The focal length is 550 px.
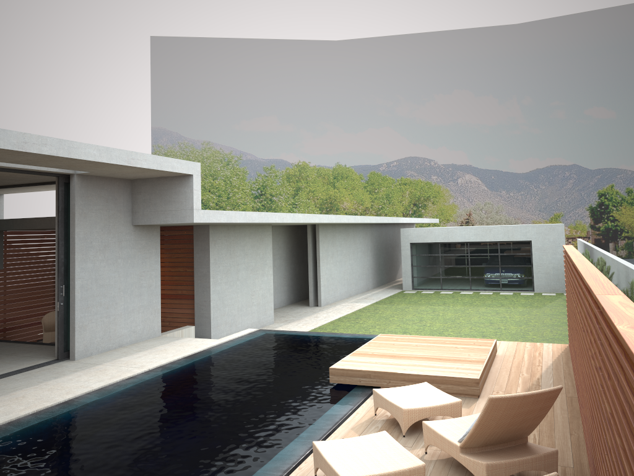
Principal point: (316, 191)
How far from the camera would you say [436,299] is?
832 inches

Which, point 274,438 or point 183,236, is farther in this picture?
point 183,236

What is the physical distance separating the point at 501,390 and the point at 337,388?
213 cm

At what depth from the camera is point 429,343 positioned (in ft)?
29.2

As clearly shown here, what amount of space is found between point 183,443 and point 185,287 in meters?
8.60

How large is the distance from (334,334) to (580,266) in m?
6.87

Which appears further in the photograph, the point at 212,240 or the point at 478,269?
the point at 478,269

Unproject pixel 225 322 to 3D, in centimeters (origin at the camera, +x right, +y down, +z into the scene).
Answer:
(-233, 333, 1395)

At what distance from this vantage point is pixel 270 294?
1624 centimetres

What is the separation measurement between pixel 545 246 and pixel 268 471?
20139 mm

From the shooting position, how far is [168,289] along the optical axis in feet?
46.7

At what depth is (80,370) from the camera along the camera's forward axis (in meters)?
8.79

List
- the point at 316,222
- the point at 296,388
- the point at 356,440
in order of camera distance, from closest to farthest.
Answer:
the point at 356,440, the point at 296,388, the point at 316,222

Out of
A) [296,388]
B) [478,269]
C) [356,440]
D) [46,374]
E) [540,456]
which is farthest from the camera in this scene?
[478,269]

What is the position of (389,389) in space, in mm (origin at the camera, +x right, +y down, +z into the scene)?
(840, 2279, 6319)

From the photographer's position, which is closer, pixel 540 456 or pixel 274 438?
pixel 540 456

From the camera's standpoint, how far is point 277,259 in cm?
1997

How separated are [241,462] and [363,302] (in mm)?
15789

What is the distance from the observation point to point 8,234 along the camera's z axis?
1424 cm

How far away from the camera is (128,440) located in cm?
575

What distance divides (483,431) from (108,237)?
8046 mm

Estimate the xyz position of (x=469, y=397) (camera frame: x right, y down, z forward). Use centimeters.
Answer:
(190, 256, 683)

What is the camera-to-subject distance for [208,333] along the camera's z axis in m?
13.4
